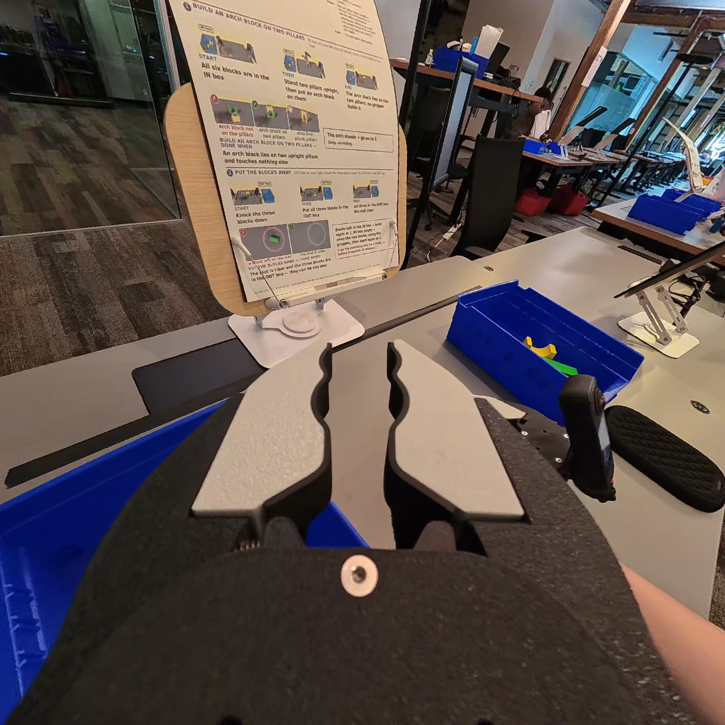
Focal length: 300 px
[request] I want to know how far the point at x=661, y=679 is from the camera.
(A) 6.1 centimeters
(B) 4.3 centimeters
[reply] B
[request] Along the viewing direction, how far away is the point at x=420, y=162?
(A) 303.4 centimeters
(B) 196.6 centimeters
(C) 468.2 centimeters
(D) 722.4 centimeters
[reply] A
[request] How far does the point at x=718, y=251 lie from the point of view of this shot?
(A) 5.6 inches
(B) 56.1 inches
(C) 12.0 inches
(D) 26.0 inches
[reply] D
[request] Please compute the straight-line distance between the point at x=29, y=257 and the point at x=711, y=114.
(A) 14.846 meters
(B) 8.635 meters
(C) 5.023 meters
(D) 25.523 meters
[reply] B
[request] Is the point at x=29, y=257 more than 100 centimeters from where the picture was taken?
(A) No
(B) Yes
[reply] B
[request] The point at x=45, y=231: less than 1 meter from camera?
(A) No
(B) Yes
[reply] A
